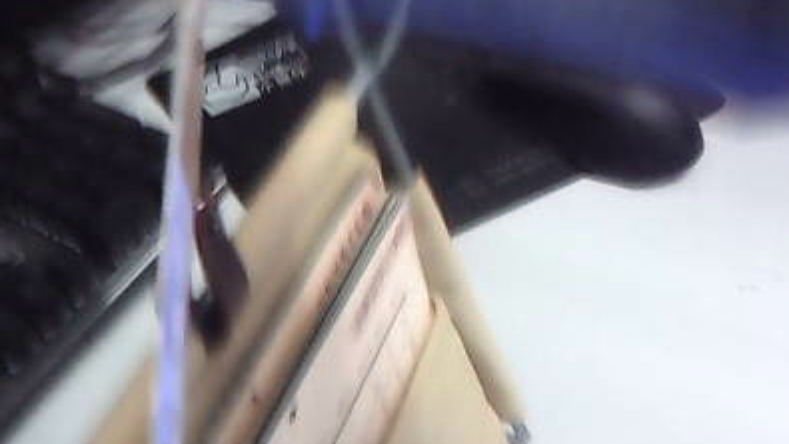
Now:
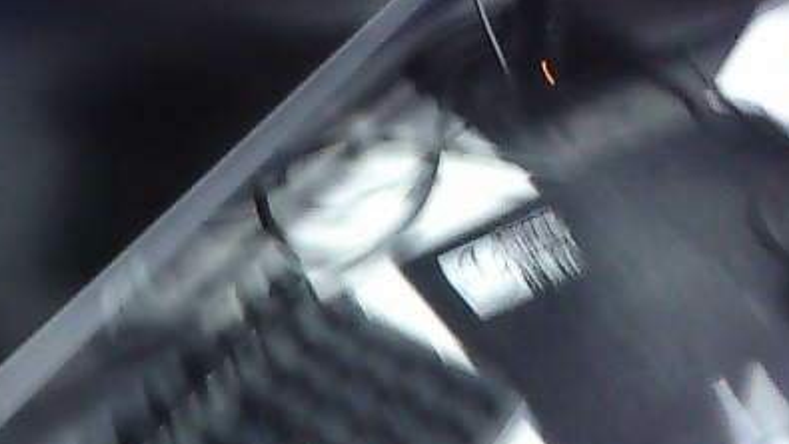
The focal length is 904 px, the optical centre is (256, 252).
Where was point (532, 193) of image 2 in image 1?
[273, 14]
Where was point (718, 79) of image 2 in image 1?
out of view
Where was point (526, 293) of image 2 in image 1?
[254, 94]
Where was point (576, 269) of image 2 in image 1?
[301, 74]
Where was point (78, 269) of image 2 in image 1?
out of view
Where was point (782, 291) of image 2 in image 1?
[473, 81]
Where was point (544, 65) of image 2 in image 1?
out of view
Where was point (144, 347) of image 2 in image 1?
out of view
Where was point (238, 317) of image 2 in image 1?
out of view
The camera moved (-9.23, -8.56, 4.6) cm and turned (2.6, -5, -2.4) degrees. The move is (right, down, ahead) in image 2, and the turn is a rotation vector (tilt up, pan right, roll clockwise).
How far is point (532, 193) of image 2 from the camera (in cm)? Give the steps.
Same point in image 1: (273, 14)
Lens distortion: small
With the camera's turn undone = (273, 14) rotated by (-2.6, 5, 2.4) degrees = (361, 59)
Parallax in x = 361 − 532 = -171 px
Pixels from centre = 361 − 256 = 105 px
Depth = (focal length × move right − pixels from centre × move ahead) ÷ parallax = (904 × (-9.23) − 105 × 4.6) ÷ (-171) = (-8343.92 − 483) ÷ (-171) = -8826.92 ÷ (-171) = 51.6 cm
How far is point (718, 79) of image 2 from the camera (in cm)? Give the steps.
Same point in image 1: out of view, so can't triangulate
Depth by eye ≈ 58.0 cm
